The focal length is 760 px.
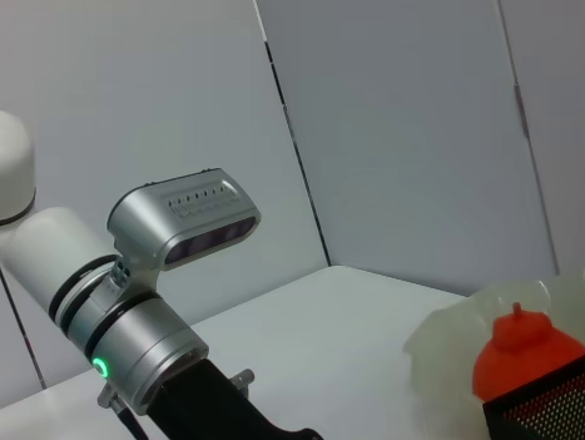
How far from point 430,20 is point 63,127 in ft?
1.434

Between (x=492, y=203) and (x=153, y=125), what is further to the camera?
(x=153, y=125)

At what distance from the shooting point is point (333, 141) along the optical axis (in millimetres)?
947

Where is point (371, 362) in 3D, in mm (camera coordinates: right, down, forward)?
(75, 136, 728)

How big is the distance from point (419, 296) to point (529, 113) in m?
0.277

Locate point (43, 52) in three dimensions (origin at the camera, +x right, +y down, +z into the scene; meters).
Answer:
(-0.285, -0.192, 0.864)

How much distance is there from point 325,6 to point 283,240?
32.8cm

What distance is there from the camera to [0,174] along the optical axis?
481mm

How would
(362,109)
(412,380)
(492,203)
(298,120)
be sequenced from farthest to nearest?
1. (298,120)
2. (362,109)
3. (492,203)
4. (412,380)

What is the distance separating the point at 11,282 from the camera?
0.879 m

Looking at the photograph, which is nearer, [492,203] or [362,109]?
[492,203]

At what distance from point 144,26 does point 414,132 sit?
1.168ft

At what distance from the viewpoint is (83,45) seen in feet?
2.900

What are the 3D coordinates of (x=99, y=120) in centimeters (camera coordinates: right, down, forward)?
(-23.1, -11.9, 90.3)

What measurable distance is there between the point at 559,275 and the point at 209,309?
467 mm

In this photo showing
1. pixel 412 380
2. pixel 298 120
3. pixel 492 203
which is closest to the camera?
pixel 412 380

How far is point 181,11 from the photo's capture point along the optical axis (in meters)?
0.935

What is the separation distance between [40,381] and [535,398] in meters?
0.684

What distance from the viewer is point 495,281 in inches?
30.60

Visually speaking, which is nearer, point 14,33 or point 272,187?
point 14,33

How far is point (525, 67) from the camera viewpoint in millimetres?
644

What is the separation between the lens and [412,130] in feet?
2.638

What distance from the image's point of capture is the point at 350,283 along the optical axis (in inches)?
38.08
